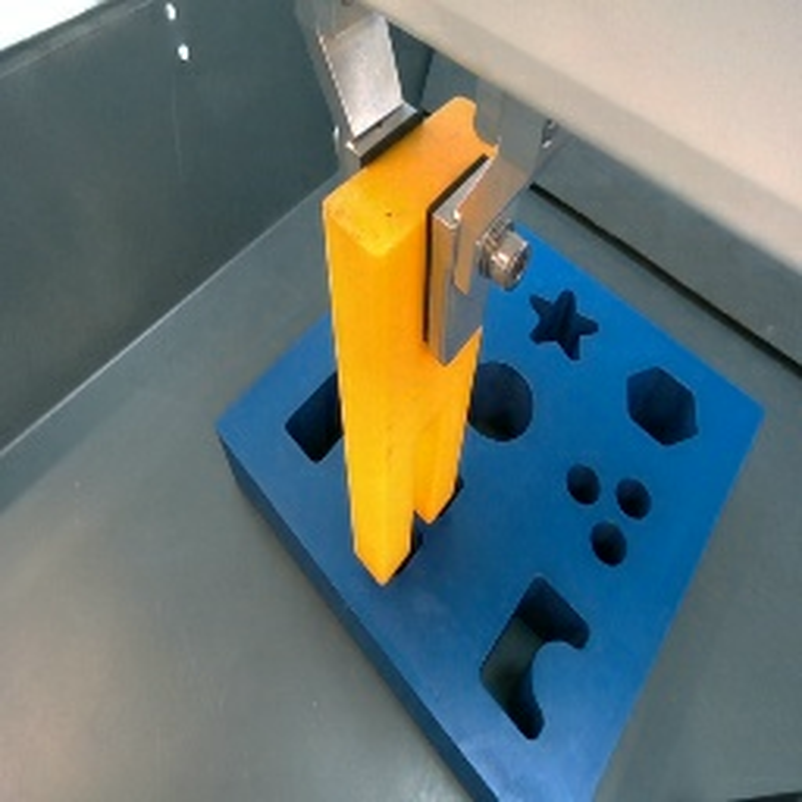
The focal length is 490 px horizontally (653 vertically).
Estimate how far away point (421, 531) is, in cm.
24.9
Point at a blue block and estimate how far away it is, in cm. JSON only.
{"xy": [524, 628], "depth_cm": 27.5}
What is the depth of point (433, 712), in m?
0.213
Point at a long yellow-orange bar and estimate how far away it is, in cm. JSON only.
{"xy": [405, 415], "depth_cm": 16.0}
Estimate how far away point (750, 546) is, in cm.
29.9
